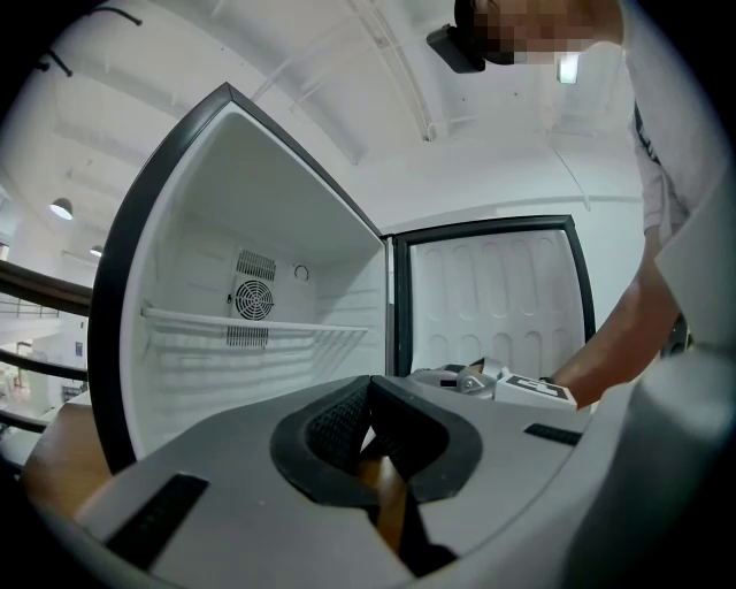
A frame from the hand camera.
- In this picture, how far from the camera is the fridge door at 496,305? Use a full sentence.
- The estimated depth of the fridge door at 496,305 from the camera is 308 mm.
